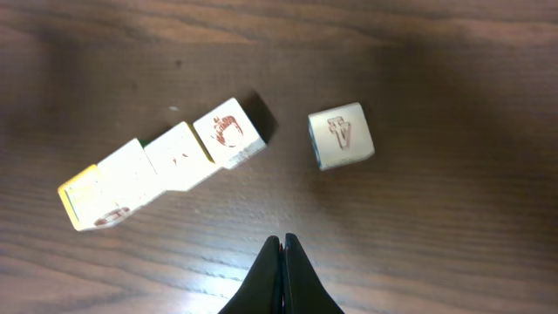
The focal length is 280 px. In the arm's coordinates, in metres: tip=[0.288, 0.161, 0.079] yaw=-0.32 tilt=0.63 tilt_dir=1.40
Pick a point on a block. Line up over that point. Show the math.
Block: at (340, 132)
Spot straight below the gripper: (292, 237)
Offset right in the image ~ 0.030 m
Offset up in the image ~ 0.060 m
Image right, in the arm's axes = (cos(yaw), sin(yaw)) = (cos(-0.32), sin(-0.32)) = (0.949, -0.315)
Image up, in the arm's axes = (-sin(yaw), cos(yaw)) = (0.315, 0.949)
Move = offset right * image right + offset up * image up = 0.030 * (0.949, -0.315) + 0.060 * (0.315, 0.949) = (0.047, 0.047) m
Goal = tip + move = (0.288, 0.161) + (0.047, 0.047) = (0.335, 0.208) m
Length of the move = sqrt(0.047**2 + 0.047**2) = 0.066 m
Lined up already (within 0.02 m)? 0.066 >= 0.02, so no
